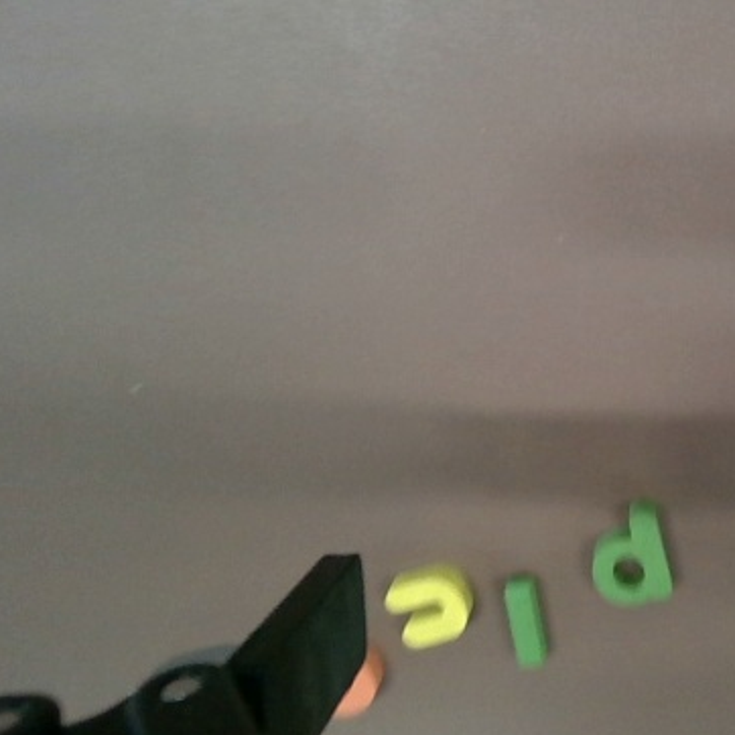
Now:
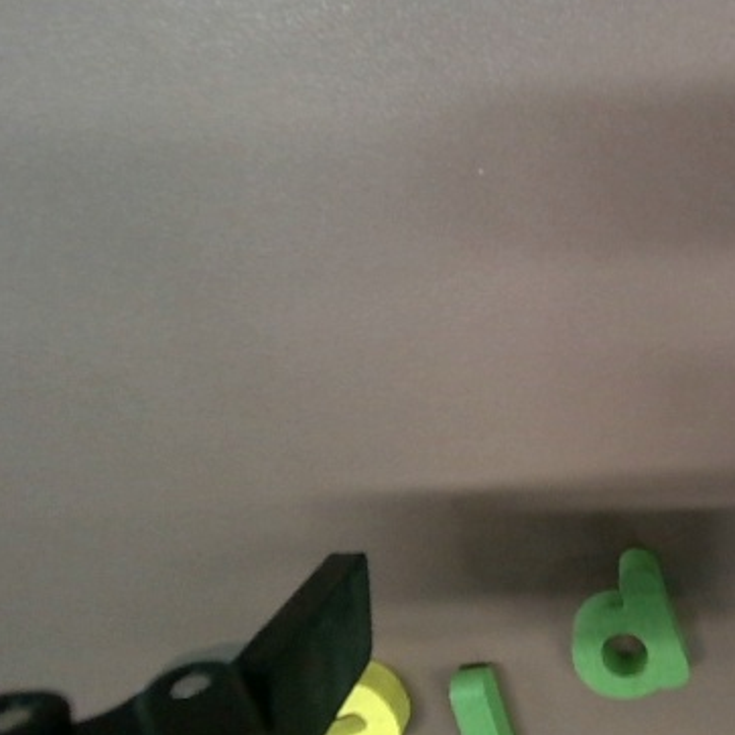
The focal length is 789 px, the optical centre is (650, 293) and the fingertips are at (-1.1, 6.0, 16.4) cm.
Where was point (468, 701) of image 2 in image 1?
[516, 601]
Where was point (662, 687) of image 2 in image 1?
[654, 599]
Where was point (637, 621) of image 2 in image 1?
[639, 548]
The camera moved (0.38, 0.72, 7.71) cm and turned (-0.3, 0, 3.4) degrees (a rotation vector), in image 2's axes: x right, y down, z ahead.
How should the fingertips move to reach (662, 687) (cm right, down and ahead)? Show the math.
Match in image 1: (654, 599)
Lens distortion: small
Corrected for the turn = (654, 599) rotated by (0.3, 0, -3.4) degrees = (672, 593)
Disparity in y = 593 - 687 = -94 px
Pixels from centre = 593 - 293 = 300 px
Depth = (focal length * move down - pixels from centre * move ahead) / disparity = (789 * 0.72 - 300 * 7.71) / (-94) = (568.08 - 2313) / (-94) = -1744.92 / (-94) = 18.6 cm
Right of the camera = (x - centre x) * depth / focal length = (662 - 650) * 18.6 / 789 = 0.3 cm
Down from the camera = (y - centre y) * depth / focal length = (687 - 293) * 18.6 / 789 = 9.3 cm
Offset = (right, down, depth) - fingertips = (0.3, 9.3, 18.6) - (-1.1, 6.0, 16.4) = (1.4, 3.3, 2.2) cm
If I closed now, would that point be between the fingertips? no
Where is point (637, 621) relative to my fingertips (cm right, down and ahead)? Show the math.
Match in image 1: (639, 548)
Lens distortion: small
Corrected for the turn = (639, 548) rotated by (0.3, 0, -3.4) degrees = (654, 544)
Disparity in y = 544 - 621 = -77 px
Pixels from centre = 544 - 293 = 251 px
Depth = (focal length * move down - pixels from centre * move ahead) / disparity = (789 * 0.72 - 251 * 7.71) / (-77) = (568.08 - 1935.21) / (-77) = -1367.13 / (-77) = 17.8 cm
Right of the camera = (x - centre x) * depth / focal length = (637 - 650) * 17.8 / 789 = -0.3 cm
Down from the camera = (y - centre y) * depth / focal length = (621 - 293) * 17.8 / 789 = 7.4 cm
Offset = (right, down, depth) - fingertips = (-0.3, 7.4, 17.8) - (-1.1, 6.0, 16.4) = (0.8, 1.4, 1.4) cm
If I closed now, would that point be between the fingertips? maybe
